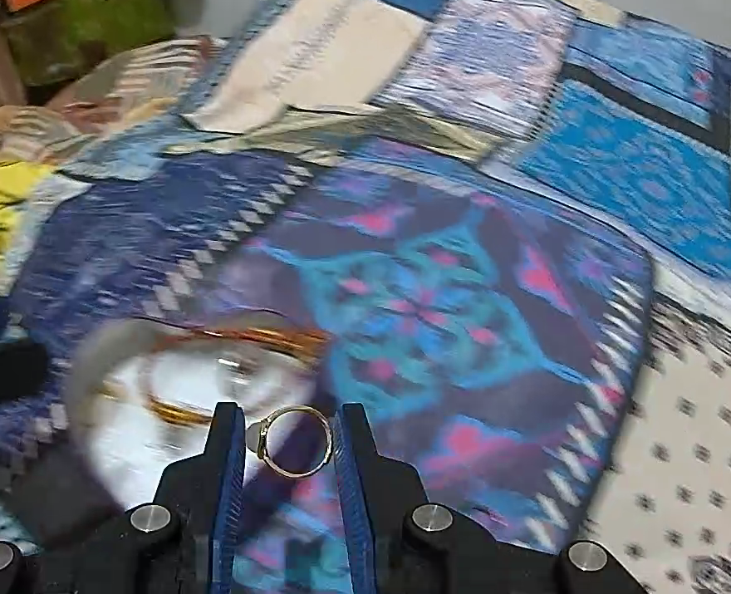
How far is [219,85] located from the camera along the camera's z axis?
1.706ft

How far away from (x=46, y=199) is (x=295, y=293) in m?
0.285

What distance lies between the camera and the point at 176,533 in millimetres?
72

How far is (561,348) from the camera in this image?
0.213 metres

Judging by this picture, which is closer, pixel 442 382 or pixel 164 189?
pixel 442 382

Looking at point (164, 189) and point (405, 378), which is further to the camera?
point (164, 189)

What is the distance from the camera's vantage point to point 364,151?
12.87 inches

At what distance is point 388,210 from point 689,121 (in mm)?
451

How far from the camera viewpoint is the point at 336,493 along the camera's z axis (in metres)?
0.187

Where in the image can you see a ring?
(293,441)

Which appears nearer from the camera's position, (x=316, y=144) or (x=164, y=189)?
(x=164, y=189)

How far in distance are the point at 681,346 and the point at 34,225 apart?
17.90 inches

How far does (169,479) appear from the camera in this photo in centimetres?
8.7

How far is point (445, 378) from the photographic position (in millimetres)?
212

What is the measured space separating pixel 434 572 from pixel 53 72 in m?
1.805

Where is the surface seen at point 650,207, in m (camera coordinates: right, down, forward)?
(0.251, -0.075, 0.392)

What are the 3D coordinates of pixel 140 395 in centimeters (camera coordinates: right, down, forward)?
(-8.9, 4.0, 18.9)

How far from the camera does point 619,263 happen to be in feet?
0.829
